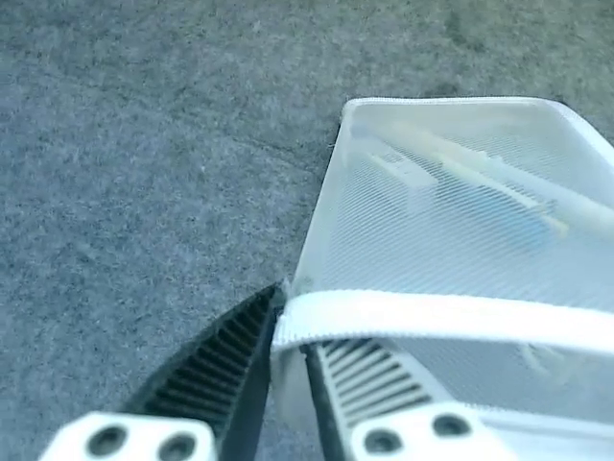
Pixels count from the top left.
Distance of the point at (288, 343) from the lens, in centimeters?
Approximately 10.9cm.
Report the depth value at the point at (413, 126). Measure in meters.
Approximately 0.258m.
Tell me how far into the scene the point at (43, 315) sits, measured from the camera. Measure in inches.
Looks like 10.9in.
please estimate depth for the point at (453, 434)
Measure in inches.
Roughly 3.0in.
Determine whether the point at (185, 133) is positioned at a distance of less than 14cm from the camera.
nope
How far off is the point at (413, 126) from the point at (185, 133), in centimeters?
It comes to 14.9cm.
